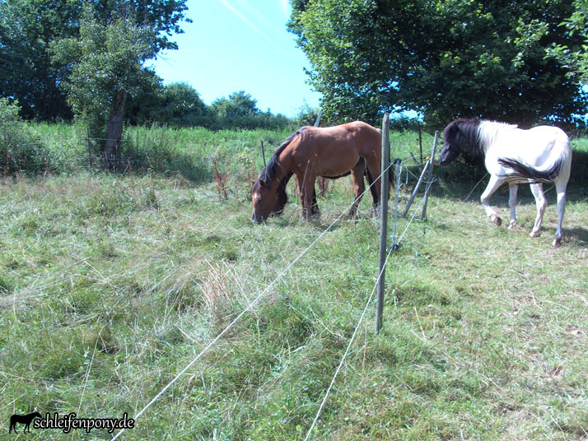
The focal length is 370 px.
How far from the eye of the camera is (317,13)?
9.63 meters

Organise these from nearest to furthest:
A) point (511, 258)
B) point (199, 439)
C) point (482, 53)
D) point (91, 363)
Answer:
point (199, 439) → point (91, 363) → point (511, 258) → point (482, 53)

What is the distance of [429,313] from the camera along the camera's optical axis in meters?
3.37

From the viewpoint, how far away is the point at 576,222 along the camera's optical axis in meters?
6.12

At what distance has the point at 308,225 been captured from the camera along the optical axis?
5.77m

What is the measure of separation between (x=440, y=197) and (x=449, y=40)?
3757 mm

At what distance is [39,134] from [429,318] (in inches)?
448

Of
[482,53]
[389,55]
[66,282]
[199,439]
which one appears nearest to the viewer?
[199,439]

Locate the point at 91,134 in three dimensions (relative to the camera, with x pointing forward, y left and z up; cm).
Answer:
(1052, 581, 247)

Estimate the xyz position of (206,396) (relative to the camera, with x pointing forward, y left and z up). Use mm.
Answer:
(2369, 568, -1143)

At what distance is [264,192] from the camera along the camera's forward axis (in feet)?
19.9

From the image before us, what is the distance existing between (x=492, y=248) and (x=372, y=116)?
20.9 feet

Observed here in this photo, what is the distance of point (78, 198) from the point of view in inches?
270

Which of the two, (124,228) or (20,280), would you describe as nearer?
(20,280)

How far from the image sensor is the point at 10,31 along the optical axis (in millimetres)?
19781

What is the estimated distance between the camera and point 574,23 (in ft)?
22.2

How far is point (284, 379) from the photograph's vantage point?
2473 mm

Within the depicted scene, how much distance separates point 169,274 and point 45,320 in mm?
1126

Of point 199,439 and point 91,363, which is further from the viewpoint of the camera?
point 91,363

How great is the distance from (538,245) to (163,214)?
5.74 metres

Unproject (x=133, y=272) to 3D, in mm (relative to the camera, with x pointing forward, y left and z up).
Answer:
(3938, 1732, -562)

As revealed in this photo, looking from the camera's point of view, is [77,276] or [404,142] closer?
[77,276]

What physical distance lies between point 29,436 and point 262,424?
4.28 feet
